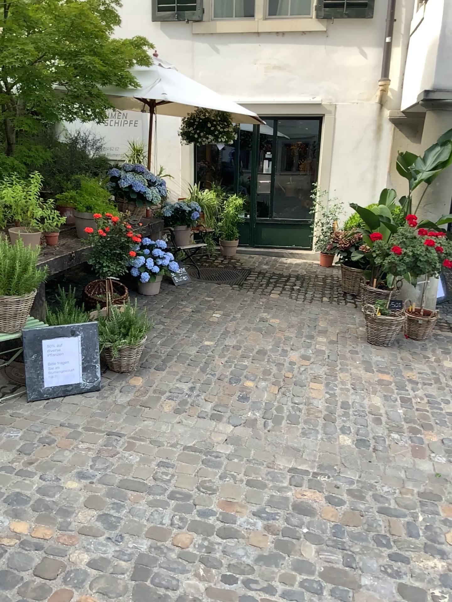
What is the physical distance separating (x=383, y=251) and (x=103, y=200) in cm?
247

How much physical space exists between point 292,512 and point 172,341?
2132mm

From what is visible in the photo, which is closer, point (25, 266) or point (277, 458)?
point (277, 458)

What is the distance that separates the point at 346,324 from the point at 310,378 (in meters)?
1.30

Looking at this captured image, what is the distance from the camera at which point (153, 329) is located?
4395 millimetres

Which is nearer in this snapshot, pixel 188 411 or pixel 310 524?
pixel 310 524

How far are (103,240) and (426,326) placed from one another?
9.87ft

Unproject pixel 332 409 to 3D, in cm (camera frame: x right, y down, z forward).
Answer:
(69, 75, 326)

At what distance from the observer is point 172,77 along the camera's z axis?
4977mm

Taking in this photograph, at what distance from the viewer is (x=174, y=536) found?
2051 millimetres

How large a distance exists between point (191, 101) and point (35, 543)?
13.5ft

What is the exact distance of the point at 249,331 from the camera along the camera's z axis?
4.48 m

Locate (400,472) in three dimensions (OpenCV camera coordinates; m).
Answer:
(0.92, 0.94, 2.63)

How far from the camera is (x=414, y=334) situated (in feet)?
15.0

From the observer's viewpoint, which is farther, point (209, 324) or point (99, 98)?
point (209, 324)

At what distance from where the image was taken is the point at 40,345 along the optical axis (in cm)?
308

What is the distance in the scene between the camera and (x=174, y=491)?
2.33m

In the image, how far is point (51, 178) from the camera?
442 cm

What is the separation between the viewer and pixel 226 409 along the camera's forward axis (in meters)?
3.17

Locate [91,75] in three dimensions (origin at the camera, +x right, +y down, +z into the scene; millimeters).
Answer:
(-979, -1612, 3682)

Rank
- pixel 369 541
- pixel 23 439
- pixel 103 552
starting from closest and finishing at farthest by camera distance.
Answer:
pixel 103 552 < pixel 369 541 < pixel 23 439

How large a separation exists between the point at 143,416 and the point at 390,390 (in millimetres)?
1756

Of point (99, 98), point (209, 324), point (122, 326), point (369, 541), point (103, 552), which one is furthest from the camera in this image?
point (209, 324)
